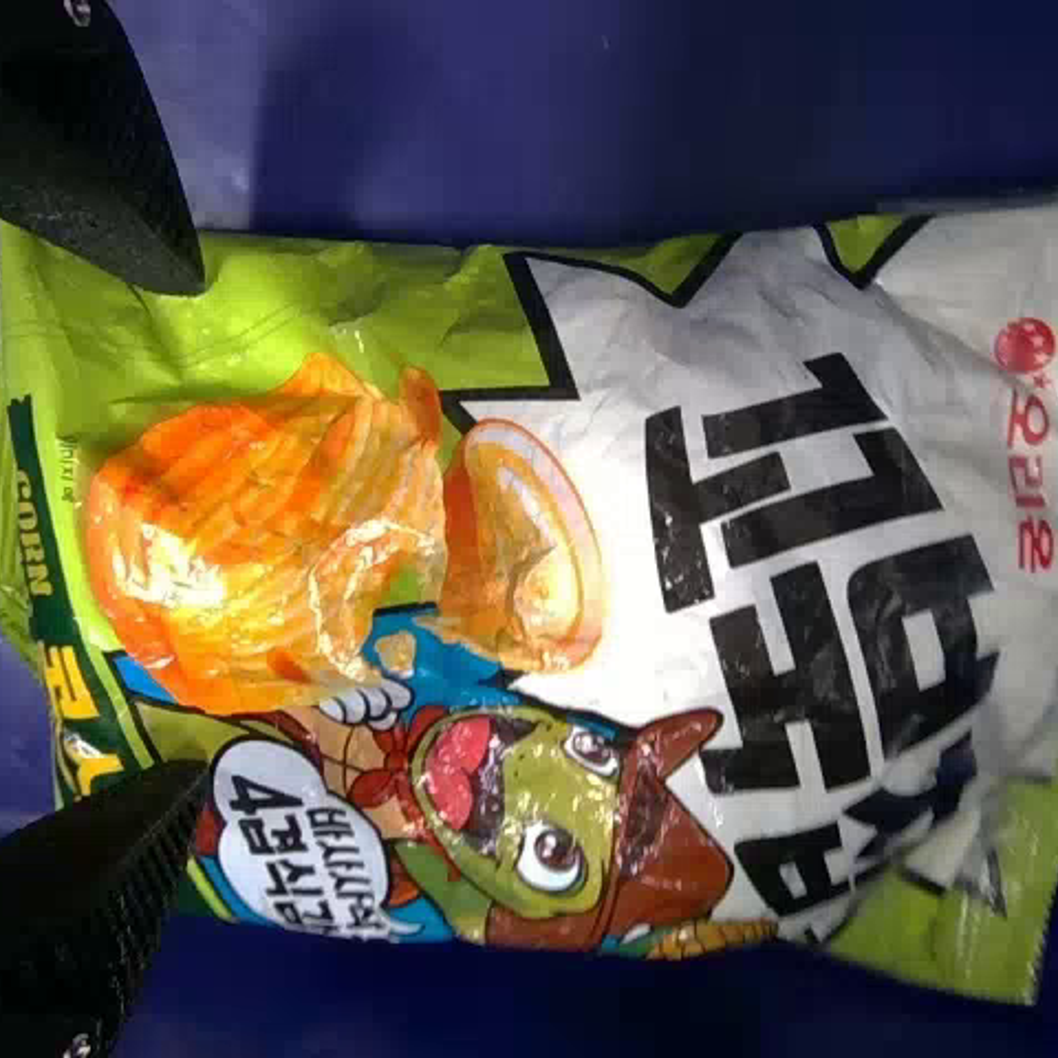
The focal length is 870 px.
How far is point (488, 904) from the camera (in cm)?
17.4
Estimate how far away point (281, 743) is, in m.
0.17
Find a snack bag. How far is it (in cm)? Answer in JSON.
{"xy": [633, 600], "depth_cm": 15.2}
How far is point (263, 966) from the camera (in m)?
0.20
